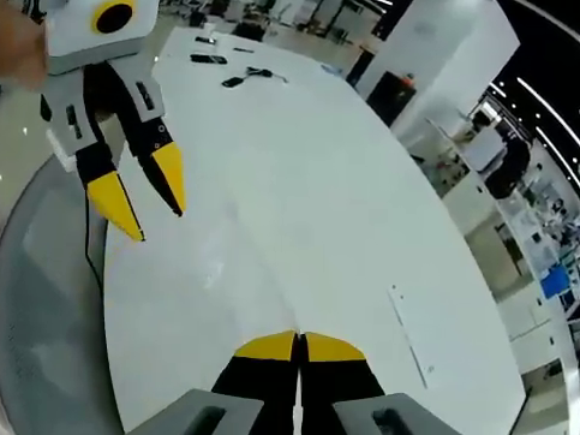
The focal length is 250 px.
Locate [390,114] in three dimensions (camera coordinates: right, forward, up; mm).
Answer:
(1184, 2649, 1208)

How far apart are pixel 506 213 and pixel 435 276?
6.462ft

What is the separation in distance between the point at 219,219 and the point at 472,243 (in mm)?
4040

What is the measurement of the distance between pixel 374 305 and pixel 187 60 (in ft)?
3.59

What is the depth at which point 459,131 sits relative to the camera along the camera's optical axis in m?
2.26

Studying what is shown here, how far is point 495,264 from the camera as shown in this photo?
3.09 m

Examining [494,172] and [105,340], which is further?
[494,172]

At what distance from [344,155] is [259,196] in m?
0.41

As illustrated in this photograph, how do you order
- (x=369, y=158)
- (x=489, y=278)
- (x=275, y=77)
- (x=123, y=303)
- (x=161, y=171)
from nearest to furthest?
(x=161, y=171) < (x=123, y=303) < (x=369, y=158) < (x=275, y=77) < (x=489, y=278)

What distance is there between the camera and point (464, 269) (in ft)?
2.54

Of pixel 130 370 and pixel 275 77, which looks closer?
pixel 130 370

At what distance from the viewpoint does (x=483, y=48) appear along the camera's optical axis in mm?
1882

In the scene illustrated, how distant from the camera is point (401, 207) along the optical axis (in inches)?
31.98

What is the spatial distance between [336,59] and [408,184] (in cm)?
475.4

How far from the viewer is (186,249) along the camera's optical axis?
414 mm

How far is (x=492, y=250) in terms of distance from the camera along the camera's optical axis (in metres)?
3.27

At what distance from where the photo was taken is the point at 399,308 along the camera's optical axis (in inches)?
21.07

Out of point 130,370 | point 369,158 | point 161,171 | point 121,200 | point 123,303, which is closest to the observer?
point 121,200

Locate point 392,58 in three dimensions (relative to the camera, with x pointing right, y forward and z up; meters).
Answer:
(1.314, 2.628, 2.065)

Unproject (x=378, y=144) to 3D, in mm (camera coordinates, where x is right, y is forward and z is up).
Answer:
(399, 1061, 326)

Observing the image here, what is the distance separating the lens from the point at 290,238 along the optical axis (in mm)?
529

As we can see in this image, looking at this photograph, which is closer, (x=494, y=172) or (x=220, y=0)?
(x=494, y=172)

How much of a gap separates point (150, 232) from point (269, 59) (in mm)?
1218
